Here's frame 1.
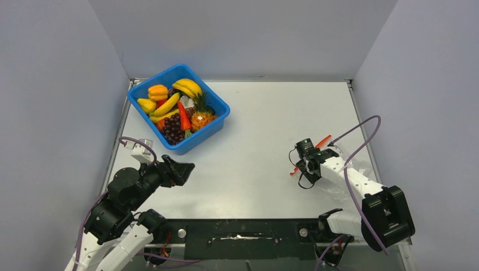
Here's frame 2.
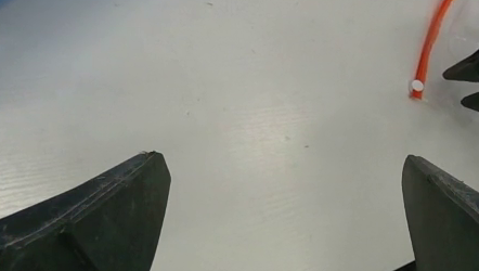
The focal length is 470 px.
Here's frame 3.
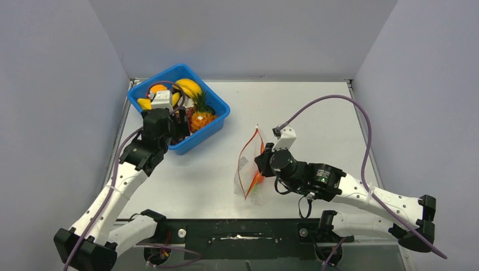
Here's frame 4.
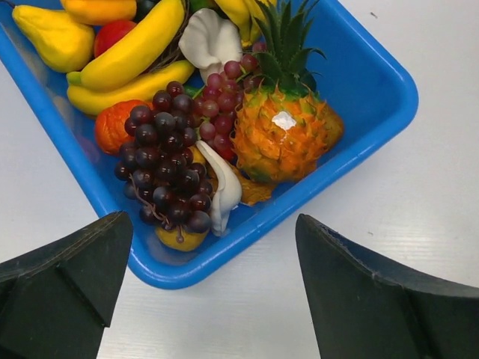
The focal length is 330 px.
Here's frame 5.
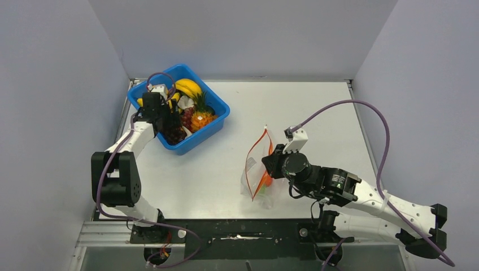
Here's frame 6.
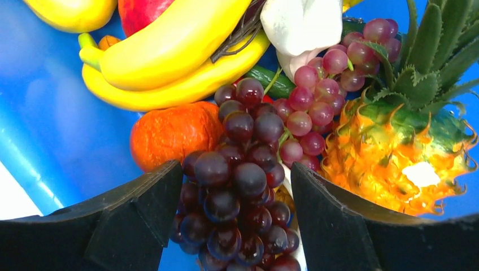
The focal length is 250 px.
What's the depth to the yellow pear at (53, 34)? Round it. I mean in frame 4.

36 cm.

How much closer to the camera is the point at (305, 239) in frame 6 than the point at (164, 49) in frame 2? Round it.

32 cm.

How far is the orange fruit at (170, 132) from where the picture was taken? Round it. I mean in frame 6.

17 cm.

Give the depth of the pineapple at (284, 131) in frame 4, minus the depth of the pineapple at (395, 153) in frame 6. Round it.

16 cm.

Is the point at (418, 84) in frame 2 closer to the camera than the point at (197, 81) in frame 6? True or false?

False.

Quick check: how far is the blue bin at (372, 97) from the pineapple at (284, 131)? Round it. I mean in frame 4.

11 cm.

